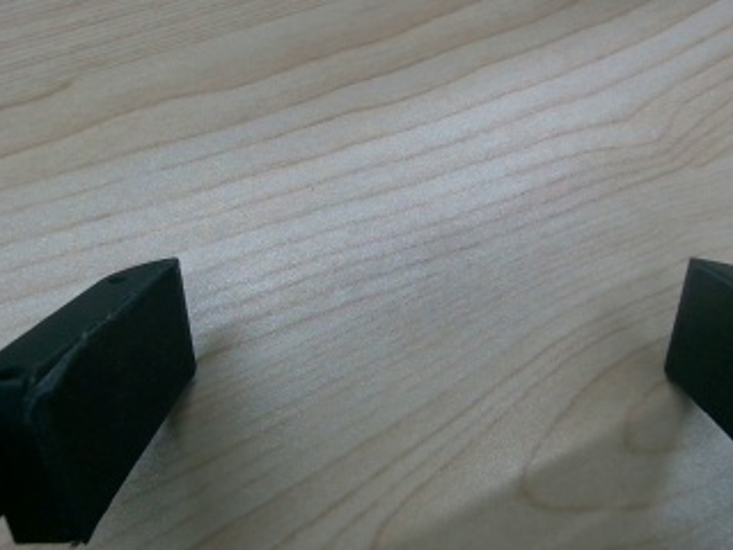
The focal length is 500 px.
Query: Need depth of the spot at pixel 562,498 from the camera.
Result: 7.8 centimeters
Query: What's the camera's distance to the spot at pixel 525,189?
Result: 10.2 centimeters
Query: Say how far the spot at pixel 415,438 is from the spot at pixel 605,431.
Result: 3.2 centimeters
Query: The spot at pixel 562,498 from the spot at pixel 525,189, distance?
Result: 5.9 centimeters
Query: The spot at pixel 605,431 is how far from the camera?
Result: 8.2 centimeters
